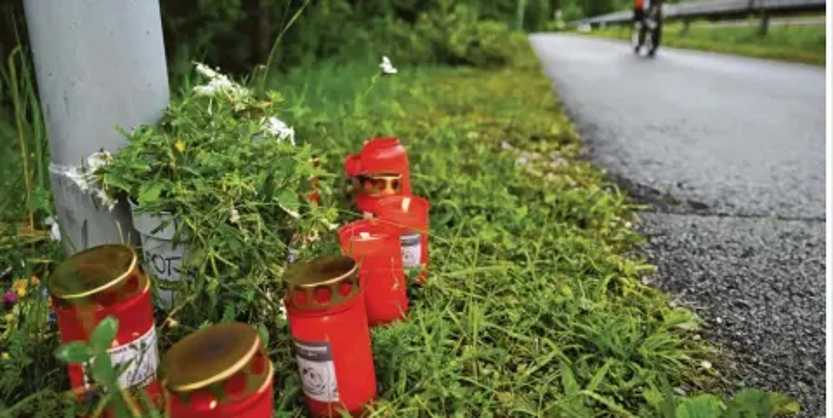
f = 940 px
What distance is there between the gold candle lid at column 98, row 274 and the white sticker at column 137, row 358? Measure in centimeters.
~6.8 centimeters
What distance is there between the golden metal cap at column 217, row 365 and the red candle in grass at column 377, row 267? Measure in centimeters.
~24.6 centimeters
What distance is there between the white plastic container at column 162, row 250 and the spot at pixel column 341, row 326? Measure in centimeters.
~20.1 centimeters
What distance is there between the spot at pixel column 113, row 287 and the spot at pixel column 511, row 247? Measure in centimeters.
~46.9 centimeters
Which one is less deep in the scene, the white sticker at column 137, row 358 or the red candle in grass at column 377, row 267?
the white sticker
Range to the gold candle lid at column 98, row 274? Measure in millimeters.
~667 millimeters
